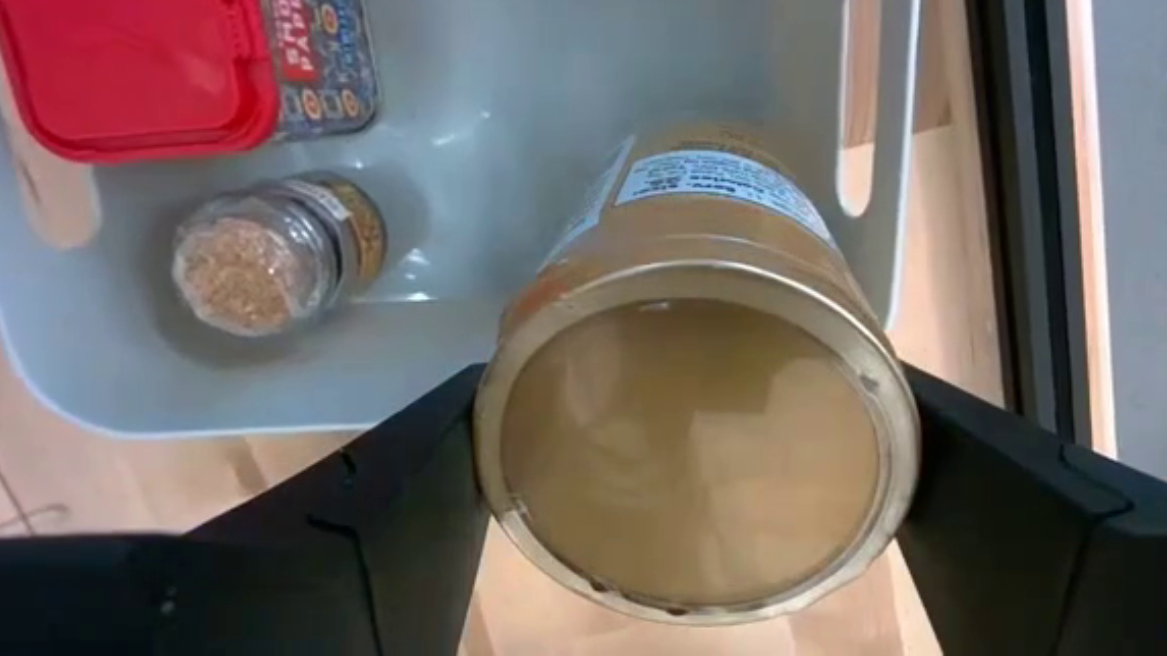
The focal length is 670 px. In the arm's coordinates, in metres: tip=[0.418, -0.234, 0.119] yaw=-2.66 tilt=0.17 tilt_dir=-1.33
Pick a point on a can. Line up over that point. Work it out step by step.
Can: pixel (695, 402)
Going straight down, the gripper lands at: (693, 396)
Gap right in the picture: about -0.003 m
Gap up in the picture: about 0.009 m
Picture right, in the arm's axes = (cos(yaw), sin(yaw)) = (cos(-2.66), sin(-2.66)) = (-0.886, -0.463)
Picture up, in the arm's axes = (-sin(yaw), cos(yaw)) = (0.463, -0.886)
Move = gap right * picture right + gap up * picture up = -0.003 * (-0.886, -0.463) + 0.009 * (0.463, -0.886) = (0.007, -0.007) m
Target = tip + move = (0.418, -0.234) + (0.007, -0.007) = (0.425, -0.241) m
Distance to move = sqrt(0.007^2 + (-0.007)^2) = 0.010 m
Lined up to begin with (within 0.02 m)? 0.010 < 0.02, so yes
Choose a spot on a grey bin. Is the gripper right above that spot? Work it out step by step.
Grey bin: pixel (593, 45)
Going straight down, the gripper lands at: (693, 396)
Gap right in the picture: about -0.017 m
Gap up in the picture: about 0.072 m
Picture right, in the arm's axes = (cos(yaw), sin(yaw)) = (cos(-2.66), sin(-2.66)) = (-0.886, -0.463)
Picture up, in the arm's axes = (-sin(yaw), cos(yaw)) = (0.463, -0.886)
Move = gap right * picture right + gap up * picture up = -0.017 * (-0.886, -0.463) + 0.072 * (0.463, -0.886) = (0.048, -0.056) m
Target = tip + move = (0.418, -0.234) + (0.048, -0.056) = (0.466, -0.290) m
Distance to move = sqrt(0.048^2 + (-0.056)^2) = 0.074 m
Lined up (within 0.02 m)? 0.074 >= 0.02, so no
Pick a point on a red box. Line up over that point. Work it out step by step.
Red box: pixel (125, 25)
Going straight down, the gripper lands at: (693, 396)
Gap right in the picture: about -0.104 m
Gap up in the picture: about 0.062 m
Picture right, in the arm's axes = (cos(yaw), sin(yaw)) = (cos(-2.66), sin(-2.66)) = (-0.886, -0.463)
Picture up, in the arm's axes = (-sin(yaw), cos(yaw)) = (0.463, -0.886)
Move = gap right * picture right + gap up * picture up = -0.104 * (-0.886, -0.463) + 0.062 * (0.463, -0.886) = (0.121, -0.007) m
Target = tip + move = (0.418, -0.234) + (0.121, -0.007) = (0.539, -0.241) m
Distance to move = sqrt(0.121^2 + (-0.007)^2) = 0.121 m
Lined up to begin with (within 0.02 m)? 0.121 >= 0.02, so no
